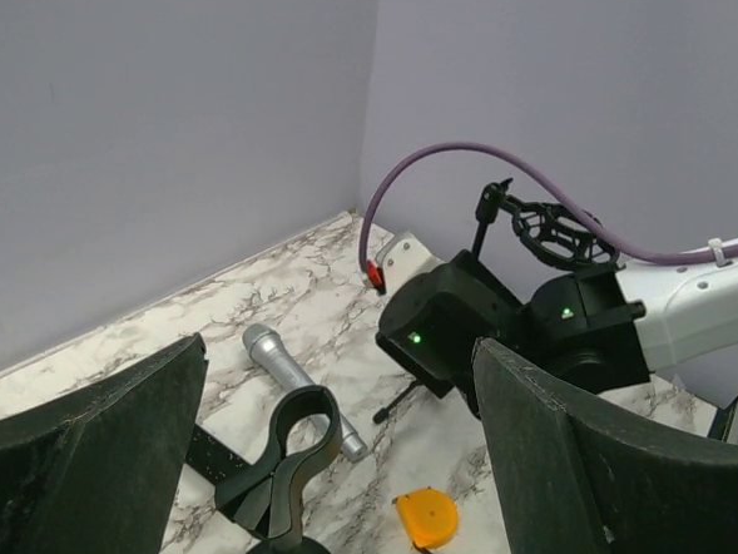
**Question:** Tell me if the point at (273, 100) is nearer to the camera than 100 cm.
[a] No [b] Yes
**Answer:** [b] Yes

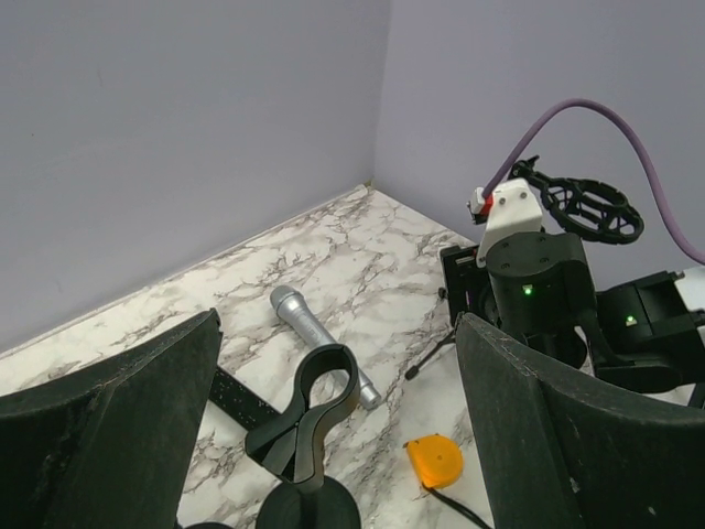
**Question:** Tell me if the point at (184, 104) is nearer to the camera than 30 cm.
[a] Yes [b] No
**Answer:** [b] No

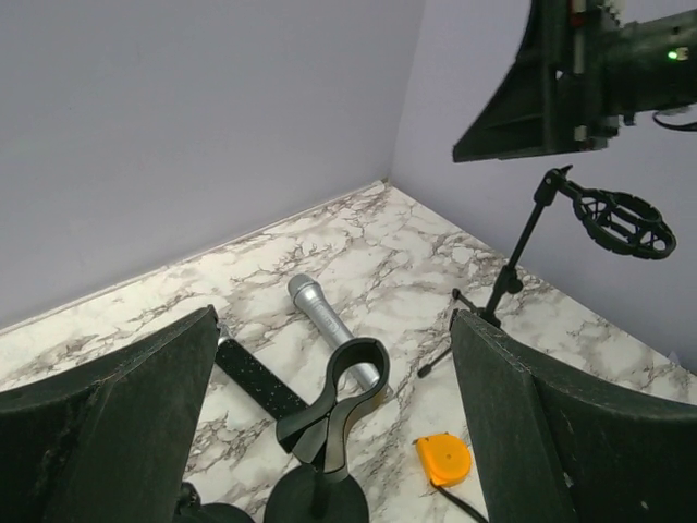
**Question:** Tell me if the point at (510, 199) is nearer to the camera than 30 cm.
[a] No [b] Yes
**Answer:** [a] No

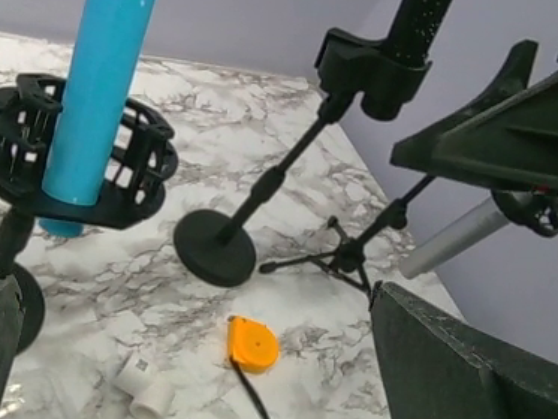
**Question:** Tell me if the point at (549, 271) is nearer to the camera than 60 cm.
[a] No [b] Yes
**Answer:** [a] No

